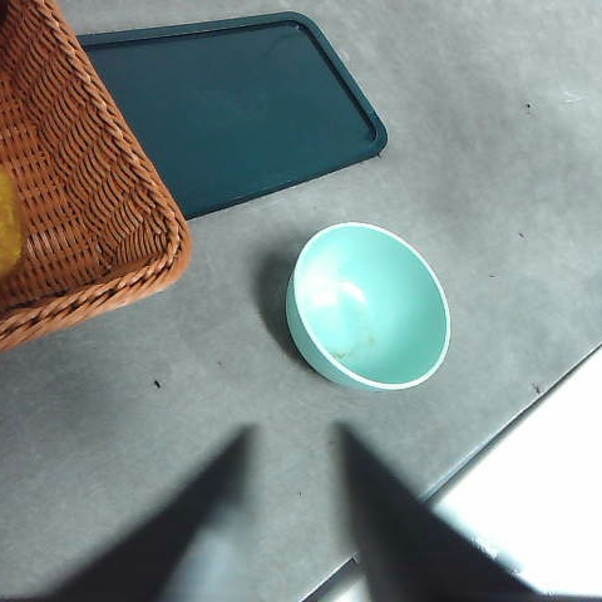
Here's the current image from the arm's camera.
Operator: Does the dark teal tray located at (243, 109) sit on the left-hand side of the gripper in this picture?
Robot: Yes
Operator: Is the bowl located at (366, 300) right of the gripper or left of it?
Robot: Right.
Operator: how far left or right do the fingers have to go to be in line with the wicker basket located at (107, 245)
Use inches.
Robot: Around 4.7in left.
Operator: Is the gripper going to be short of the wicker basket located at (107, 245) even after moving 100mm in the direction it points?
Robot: Yes
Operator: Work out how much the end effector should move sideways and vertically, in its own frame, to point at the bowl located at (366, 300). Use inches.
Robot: The gripper should go 2.1in right and 3.3in down.
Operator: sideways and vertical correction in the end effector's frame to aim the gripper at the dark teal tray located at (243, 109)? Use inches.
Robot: It's 1.8in left and 2.2in up.
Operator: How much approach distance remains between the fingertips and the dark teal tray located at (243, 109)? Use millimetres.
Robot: 391mm more.
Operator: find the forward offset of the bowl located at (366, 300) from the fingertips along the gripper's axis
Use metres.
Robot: About 0.310m along the axis.
